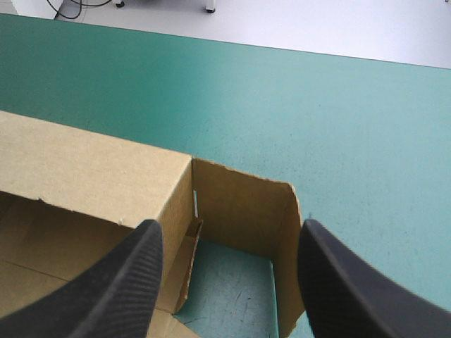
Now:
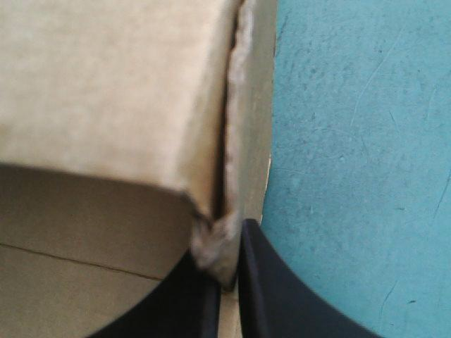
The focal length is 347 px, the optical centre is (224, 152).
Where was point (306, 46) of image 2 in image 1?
hidden
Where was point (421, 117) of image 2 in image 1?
hidden
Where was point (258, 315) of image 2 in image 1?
on the gripper
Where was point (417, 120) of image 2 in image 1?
hidden
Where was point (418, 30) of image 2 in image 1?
[258, 165]
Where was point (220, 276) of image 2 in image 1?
on the gripper
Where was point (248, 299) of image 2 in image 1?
on the gripper
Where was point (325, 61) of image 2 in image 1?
hidden
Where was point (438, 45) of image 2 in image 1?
[266, 173]
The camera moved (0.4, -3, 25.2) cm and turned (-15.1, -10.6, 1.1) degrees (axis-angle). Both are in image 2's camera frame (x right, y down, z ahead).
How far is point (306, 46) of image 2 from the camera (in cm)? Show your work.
Match in image 1: hidden, so can't triangulate
Depth by eye: about 28.3 cm
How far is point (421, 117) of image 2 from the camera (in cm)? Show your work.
Match in image 1: hidden, so can't triangulate
Depth by eye: about 24.8 cm
